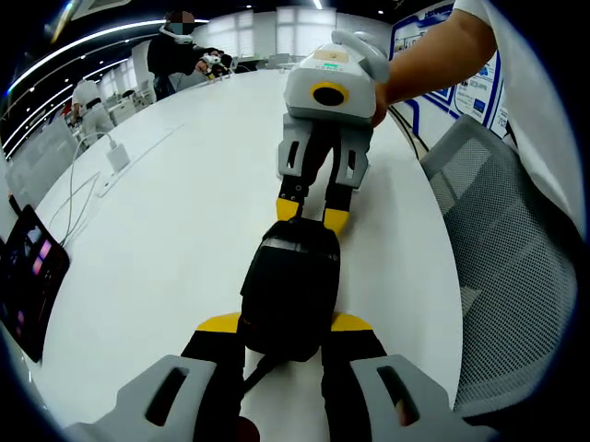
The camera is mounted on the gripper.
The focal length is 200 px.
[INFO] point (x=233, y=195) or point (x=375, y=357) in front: point (x=375, y=357)
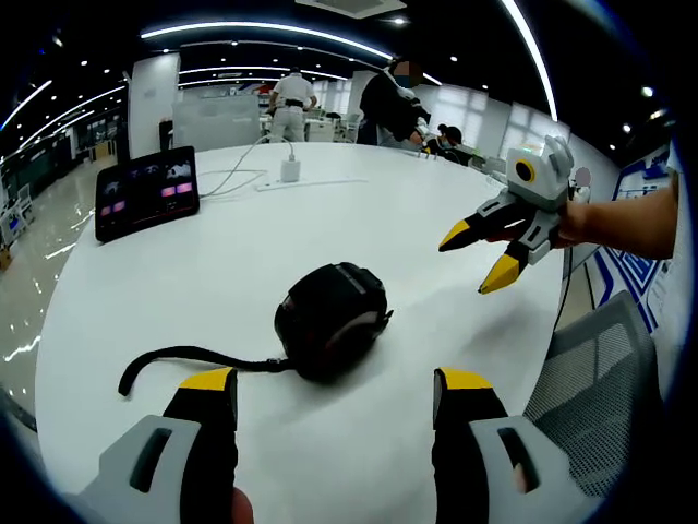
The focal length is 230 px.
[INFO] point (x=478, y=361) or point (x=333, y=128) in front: point (x=478, y=361)
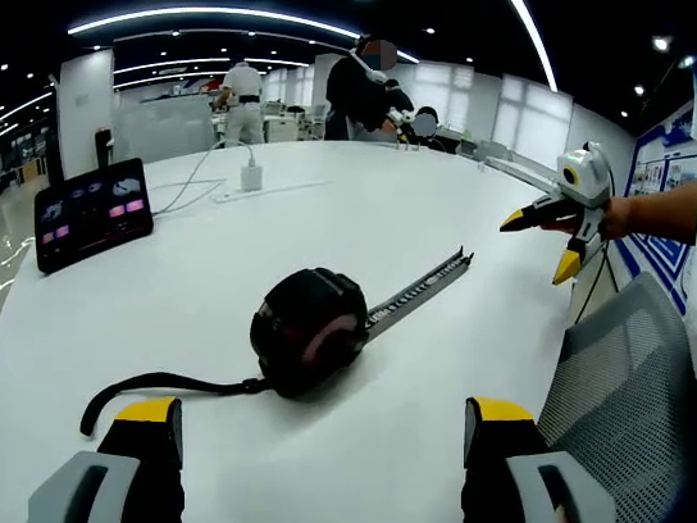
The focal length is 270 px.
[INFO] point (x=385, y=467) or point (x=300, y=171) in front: point (x=385, y=467)
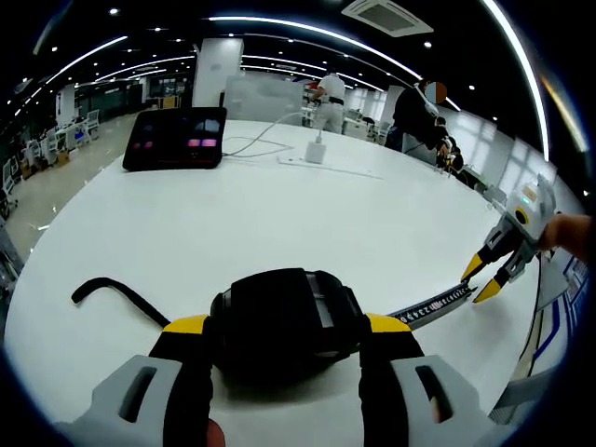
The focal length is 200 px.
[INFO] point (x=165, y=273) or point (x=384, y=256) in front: point (x=165, y=273)
